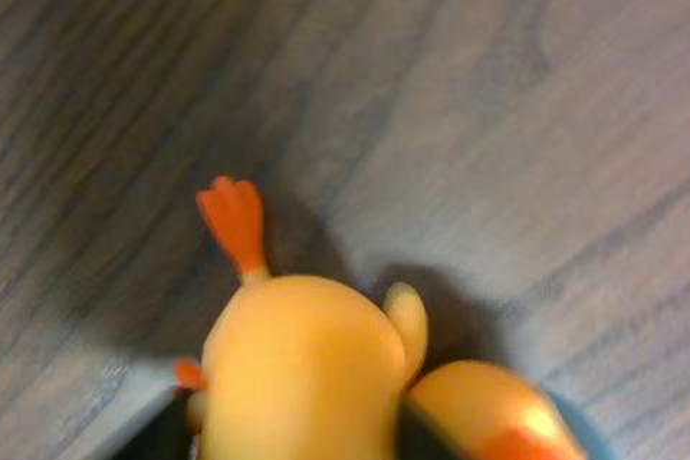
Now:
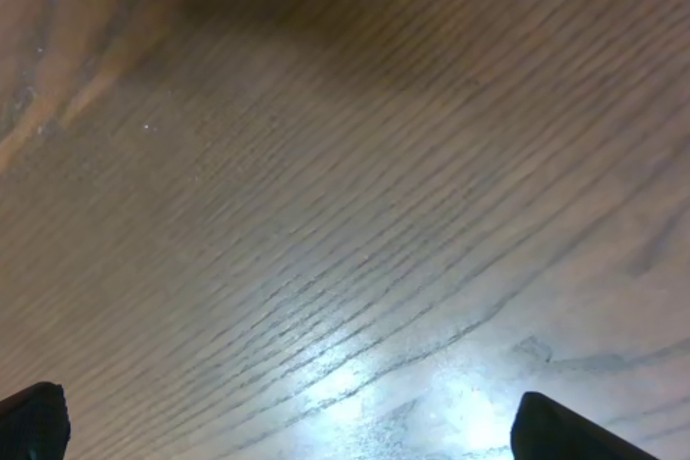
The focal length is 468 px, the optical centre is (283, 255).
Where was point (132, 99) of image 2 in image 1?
out of view
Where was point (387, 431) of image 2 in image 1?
out of view
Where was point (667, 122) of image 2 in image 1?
[270, 67]
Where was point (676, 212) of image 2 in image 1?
[324, 199]
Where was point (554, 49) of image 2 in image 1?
out of view
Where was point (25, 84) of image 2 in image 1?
out of view
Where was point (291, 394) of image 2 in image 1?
out of view
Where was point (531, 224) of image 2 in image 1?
[122, 247]
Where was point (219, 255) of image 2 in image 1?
out of view
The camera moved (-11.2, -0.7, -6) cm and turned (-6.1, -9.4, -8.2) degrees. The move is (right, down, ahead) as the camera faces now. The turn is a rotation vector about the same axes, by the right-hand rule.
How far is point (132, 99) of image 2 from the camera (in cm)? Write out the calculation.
In image 1: out of view, so can't triangulate
Estimated depth ≈ 18.1 cm
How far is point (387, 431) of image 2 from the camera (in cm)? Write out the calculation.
In image 1: out of view, so can't triangulate
Estimated depth ≈ 20.9 cm
